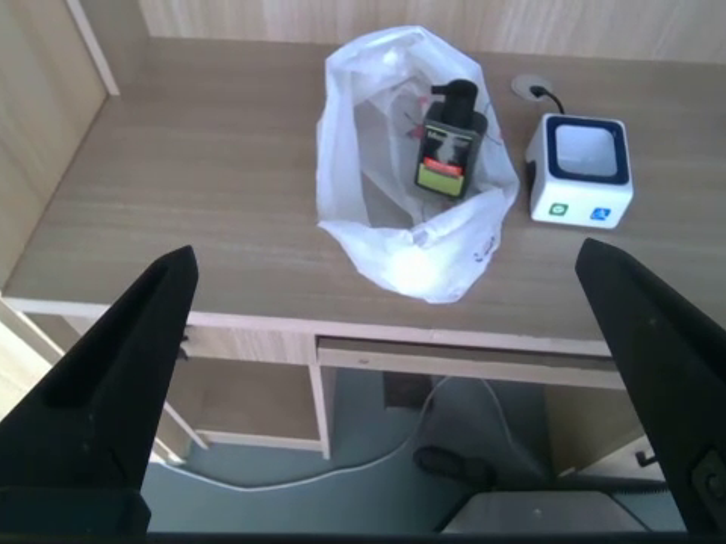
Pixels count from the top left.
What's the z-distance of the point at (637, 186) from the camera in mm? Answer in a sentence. It's 610 mm away.
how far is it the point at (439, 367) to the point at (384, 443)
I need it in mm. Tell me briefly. 579 mm
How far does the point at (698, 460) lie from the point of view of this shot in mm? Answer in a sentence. I'd say 89 mm.
